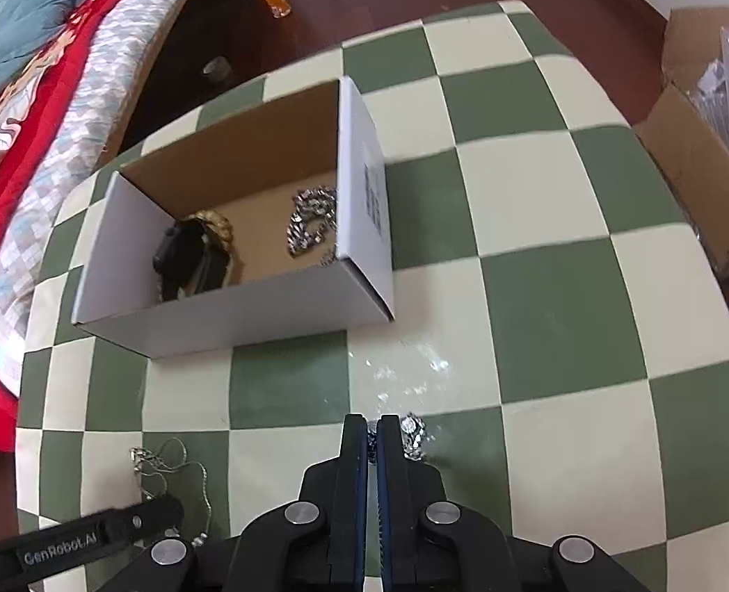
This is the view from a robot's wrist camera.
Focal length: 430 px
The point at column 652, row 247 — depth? ~18.6 cm
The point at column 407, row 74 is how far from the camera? ~29.3 cm
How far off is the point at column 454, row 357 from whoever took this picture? ~20.1 cm
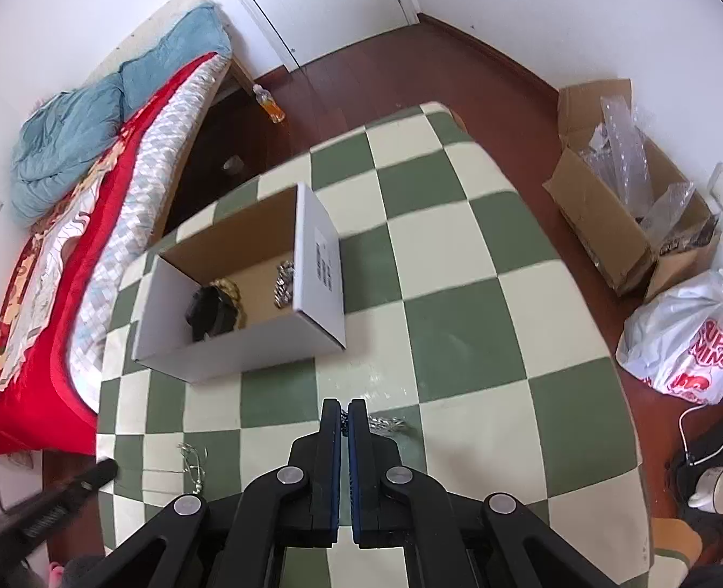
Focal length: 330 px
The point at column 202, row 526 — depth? ~5.4 cm
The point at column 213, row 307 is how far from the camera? ~29.6 cm
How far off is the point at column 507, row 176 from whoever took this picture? ~79.5 cm
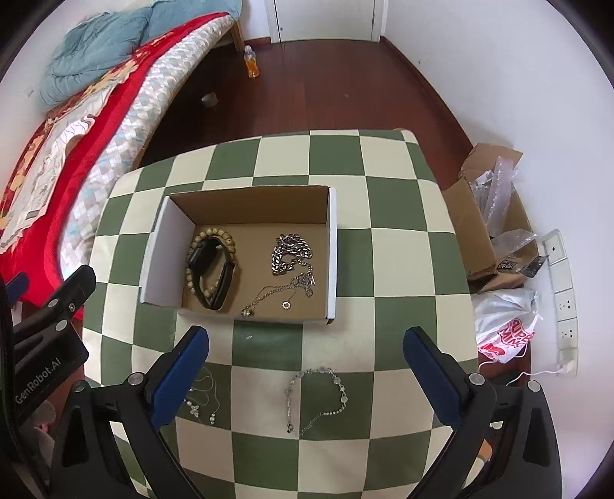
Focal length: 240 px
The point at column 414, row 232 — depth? ~25.7 cm
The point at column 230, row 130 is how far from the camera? ~91.6 cm
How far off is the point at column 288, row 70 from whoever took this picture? ~109.7 cm
